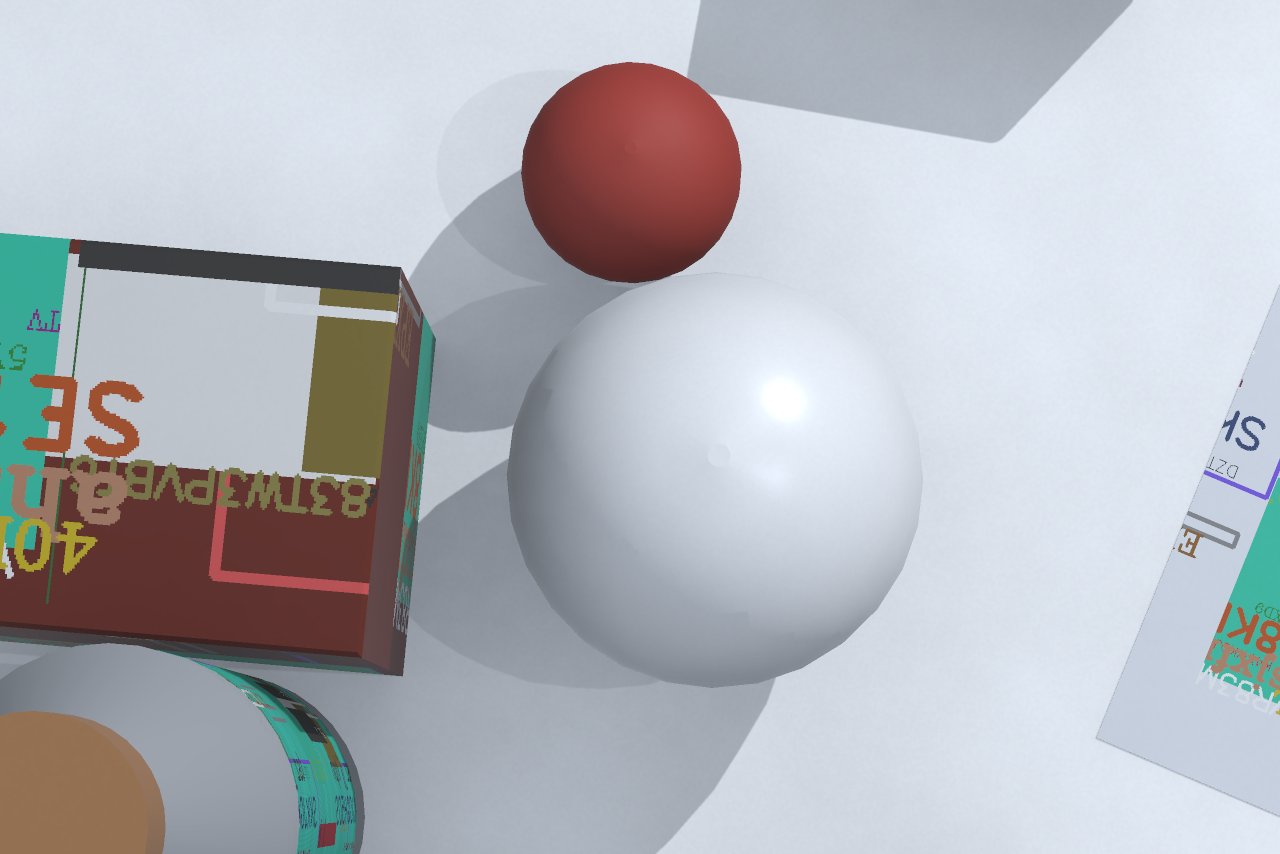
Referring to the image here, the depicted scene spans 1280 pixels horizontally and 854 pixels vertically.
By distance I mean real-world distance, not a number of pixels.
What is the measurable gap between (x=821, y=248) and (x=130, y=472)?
146mm

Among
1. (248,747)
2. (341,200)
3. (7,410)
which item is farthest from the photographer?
(341,200)

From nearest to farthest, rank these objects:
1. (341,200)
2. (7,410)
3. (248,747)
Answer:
(248,747) → (7,410) → (341,200)

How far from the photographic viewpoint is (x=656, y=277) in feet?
1.653

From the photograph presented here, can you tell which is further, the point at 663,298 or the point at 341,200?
the point at 341,200

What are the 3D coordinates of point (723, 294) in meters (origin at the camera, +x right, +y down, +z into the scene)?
(0.014, -0.022, 0.466)

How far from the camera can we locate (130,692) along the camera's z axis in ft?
1.275

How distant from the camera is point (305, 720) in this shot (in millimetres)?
472

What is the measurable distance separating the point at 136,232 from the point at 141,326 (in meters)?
0.082

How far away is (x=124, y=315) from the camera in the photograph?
0.449 metres

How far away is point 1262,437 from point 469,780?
160 millimetres

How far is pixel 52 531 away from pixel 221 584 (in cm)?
2.8

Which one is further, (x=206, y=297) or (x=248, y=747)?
(x=206, y=297)

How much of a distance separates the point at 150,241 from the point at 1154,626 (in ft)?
0.656

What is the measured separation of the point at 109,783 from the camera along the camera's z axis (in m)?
0.355

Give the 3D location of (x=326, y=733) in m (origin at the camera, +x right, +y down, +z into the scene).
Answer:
(-0.055, 0.054, 0.491)

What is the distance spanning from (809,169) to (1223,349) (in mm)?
84

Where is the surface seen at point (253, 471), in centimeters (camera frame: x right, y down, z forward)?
(-6.1, 0.7, 44.5)

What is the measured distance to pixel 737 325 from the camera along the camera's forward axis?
0.459m

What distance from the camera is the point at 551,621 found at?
51.6 centimetres

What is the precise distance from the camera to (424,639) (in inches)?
20.31

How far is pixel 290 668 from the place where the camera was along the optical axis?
1.691ft

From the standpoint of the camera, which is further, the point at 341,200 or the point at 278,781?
the point at 341,200
